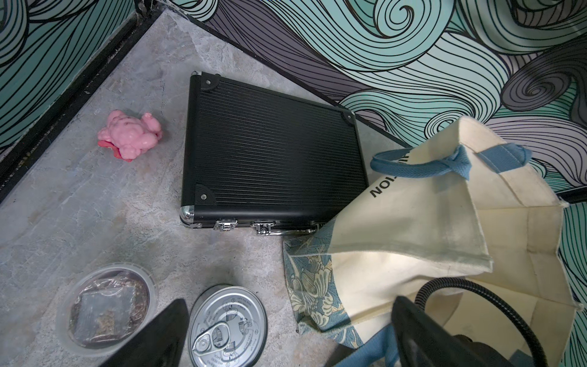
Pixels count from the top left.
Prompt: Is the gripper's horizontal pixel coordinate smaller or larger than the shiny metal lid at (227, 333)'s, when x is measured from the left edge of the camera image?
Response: larger

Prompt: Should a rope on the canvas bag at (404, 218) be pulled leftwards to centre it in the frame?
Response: yes

